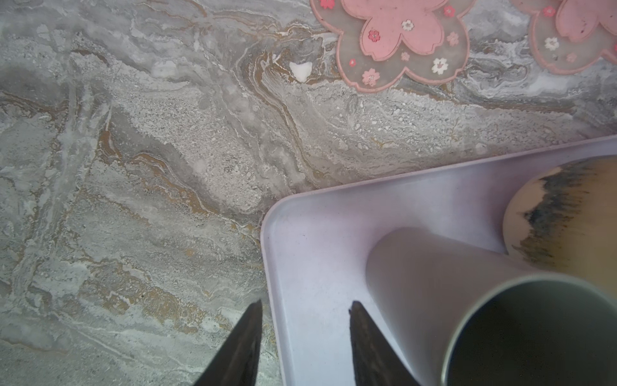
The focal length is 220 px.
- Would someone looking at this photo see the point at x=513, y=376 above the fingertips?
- No.
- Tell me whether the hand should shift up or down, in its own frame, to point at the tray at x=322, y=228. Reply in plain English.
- Move down.
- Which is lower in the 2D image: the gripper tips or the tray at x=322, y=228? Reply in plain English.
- The gripper tips are lower in the 2D image.
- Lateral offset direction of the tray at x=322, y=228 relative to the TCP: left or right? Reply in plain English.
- Right!
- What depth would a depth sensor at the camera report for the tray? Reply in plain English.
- It's 19.6 centimeters away.
